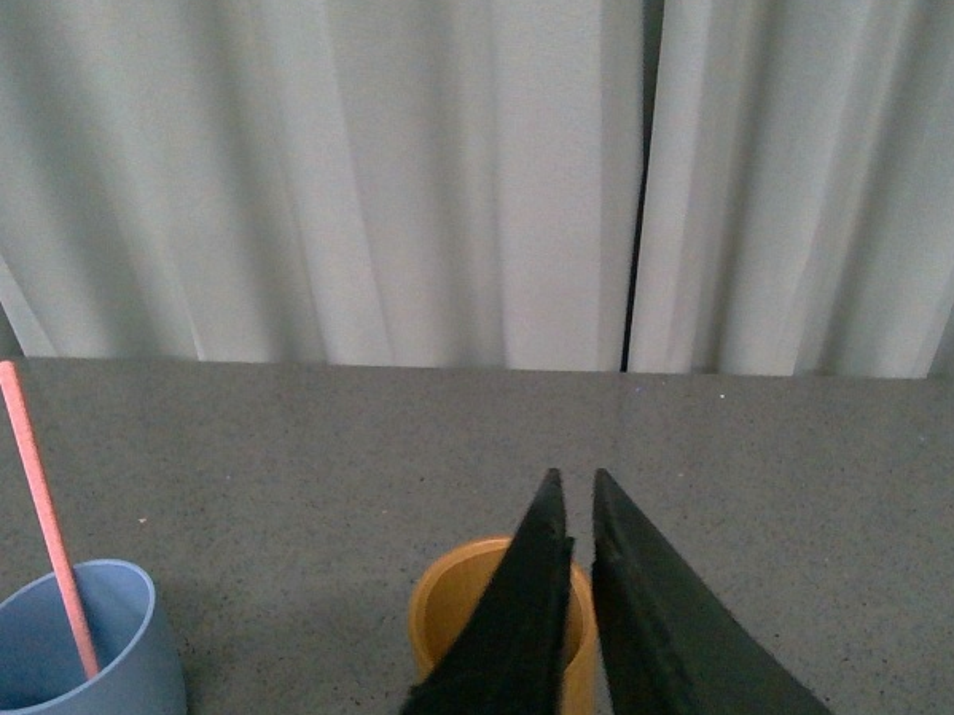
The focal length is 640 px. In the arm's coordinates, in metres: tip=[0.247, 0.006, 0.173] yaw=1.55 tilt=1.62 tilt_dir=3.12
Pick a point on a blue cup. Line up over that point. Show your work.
Blue cup: at (140, 677)
Where the gripper would land: below the picture
Offset right in the picture ≈ -0.185 m
Offset up in the picture ≈ 0.110 m
Picture right, in the arm's axes = (cos(yaw), sin(yaw)) = (cos(1.55), sin(1.55)) = (0.021, 1.000)
Picture up, in the arm's axes = (-sin(yaw), cos(yaw)) = (-1.000, 0.021)
Move = offset right × picture right + offset up × picture up = -0.185 × (0.021, 1.000) + 0.110 × (-1.000, 0.021) = (-0.114, -0.183) m
Goal = tip + move = (0.247, 0.006) + (-0.114, -0.183) = (0.133, -0.177) m
Length of the move = √((-0.114)² + (-0.183)²) = 0.216 m
Lined up before moving (within 0.02 m)? 0.216 ≥ 0.02, so no
